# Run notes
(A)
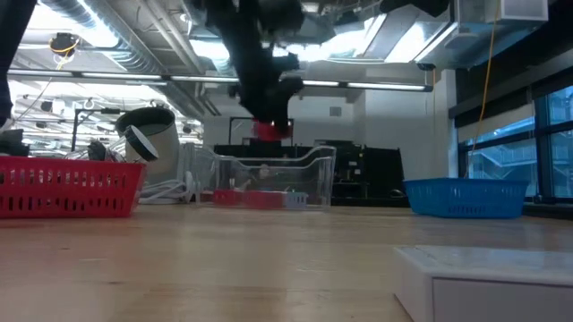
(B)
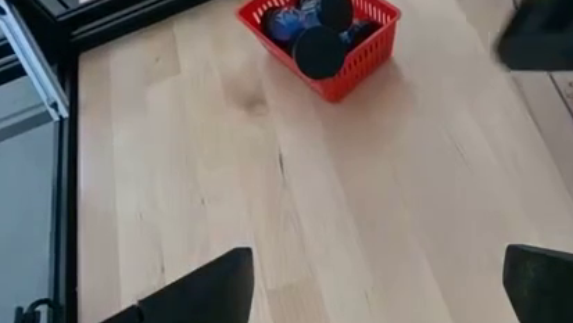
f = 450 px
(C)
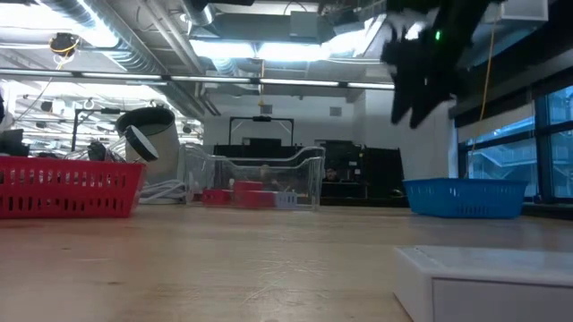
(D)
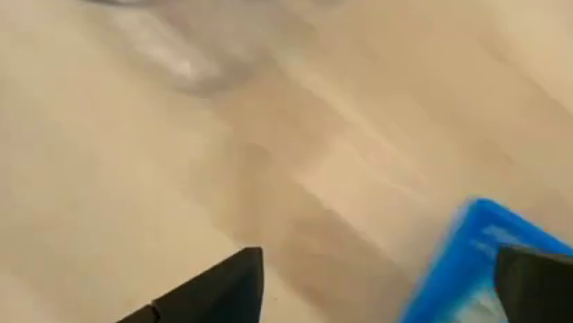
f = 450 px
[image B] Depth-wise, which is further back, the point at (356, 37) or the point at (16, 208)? the point at (16, 208)
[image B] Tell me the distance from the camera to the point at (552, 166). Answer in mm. 367mm
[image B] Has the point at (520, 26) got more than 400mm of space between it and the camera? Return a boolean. false
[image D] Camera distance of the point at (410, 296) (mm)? 237mm
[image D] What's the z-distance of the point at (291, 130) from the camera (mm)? 269mm
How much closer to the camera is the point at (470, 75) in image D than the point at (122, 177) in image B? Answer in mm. 249mm
